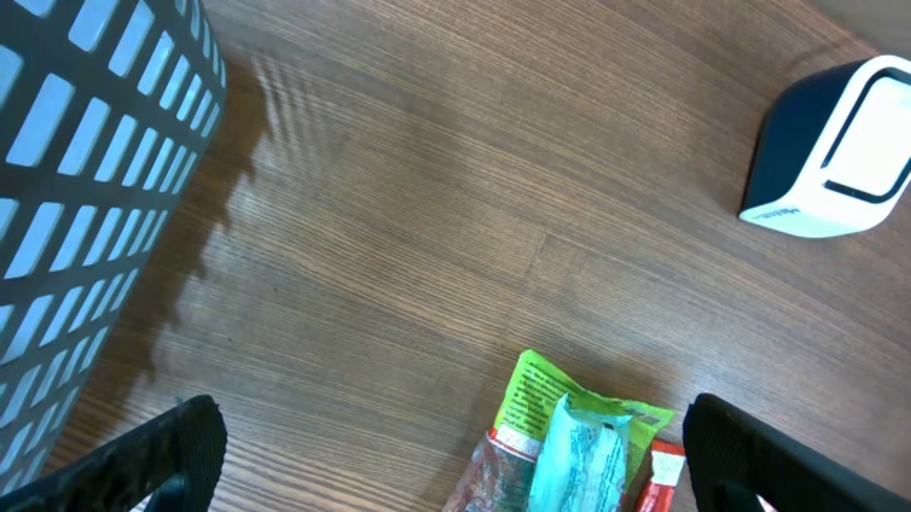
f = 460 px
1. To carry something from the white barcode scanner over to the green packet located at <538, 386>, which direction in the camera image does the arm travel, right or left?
left
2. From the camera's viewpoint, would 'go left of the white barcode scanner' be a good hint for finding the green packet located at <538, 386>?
yes
